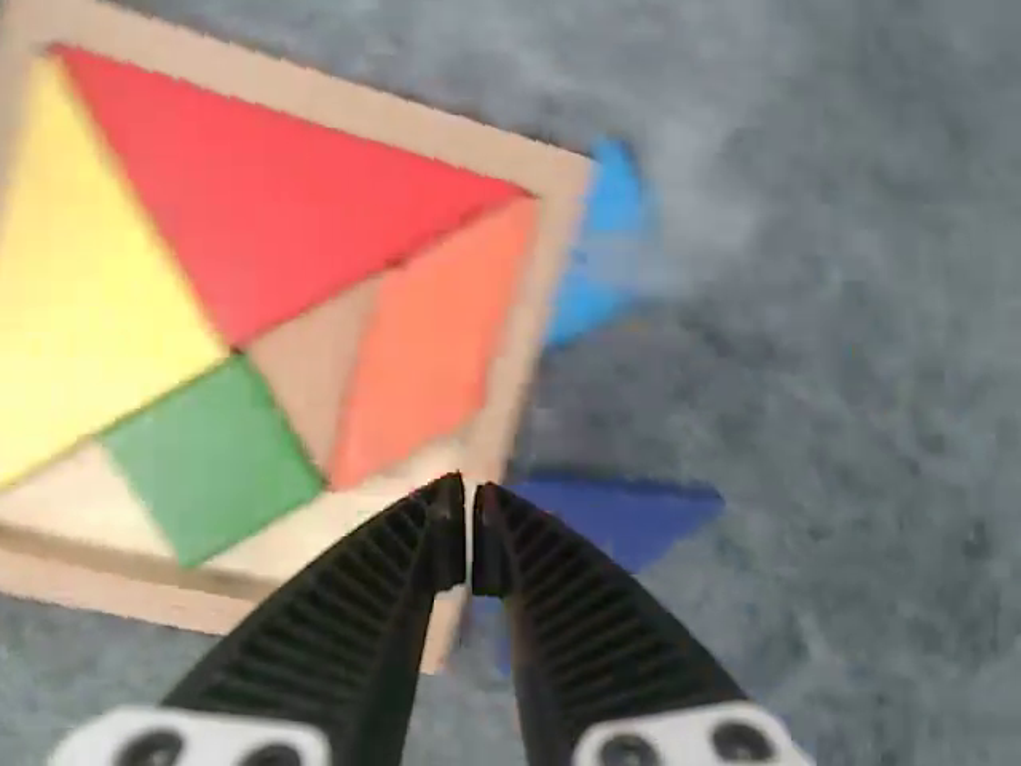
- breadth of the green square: 0.036 m
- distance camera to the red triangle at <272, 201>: 0.150 m
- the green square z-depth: 0.154 m
